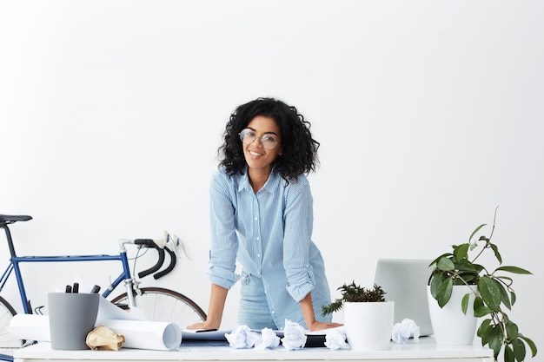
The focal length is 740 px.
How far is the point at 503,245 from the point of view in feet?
12.3

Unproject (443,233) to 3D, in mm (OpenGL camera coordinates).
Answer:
(868, -268, -3740)

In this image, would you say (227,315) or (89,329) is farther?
(227,315)

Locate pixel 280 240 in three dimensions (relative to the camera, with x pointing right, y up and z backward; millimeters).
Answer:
(23, -168, -2105)

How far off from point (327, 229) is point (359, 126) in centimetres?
55

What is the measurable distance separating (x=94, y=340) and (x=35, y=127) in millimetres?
2785

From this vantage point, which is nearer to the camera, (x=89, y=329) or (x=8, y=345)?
(x=89, y=329)

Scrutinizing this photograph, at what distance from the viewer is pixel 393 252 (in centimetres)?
372

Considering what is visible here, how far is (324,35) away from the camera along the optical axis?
3.83 meters

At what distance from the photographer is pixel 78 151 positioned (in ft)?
12.7

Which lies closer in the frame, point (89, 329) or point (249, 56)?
point (89, 329)

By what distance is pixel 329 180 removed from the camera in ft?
12.4

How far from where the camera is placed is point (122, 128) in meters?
3.86

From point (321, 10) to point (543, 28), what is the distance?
3.75 ft

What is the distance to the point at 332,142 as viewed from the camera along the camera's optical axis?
3785 mm

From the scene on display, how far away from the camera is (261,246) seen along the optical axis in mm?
2129

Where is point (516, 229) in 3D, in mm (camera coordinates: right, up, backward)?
(1237, -246, -3740)

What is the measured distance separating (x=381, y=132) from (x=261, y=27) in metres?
0.83

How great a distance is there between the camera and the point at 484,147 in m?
3.76

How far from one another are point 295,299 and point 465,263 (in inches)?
24.0

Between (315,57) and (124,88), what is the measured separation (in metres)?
1.01
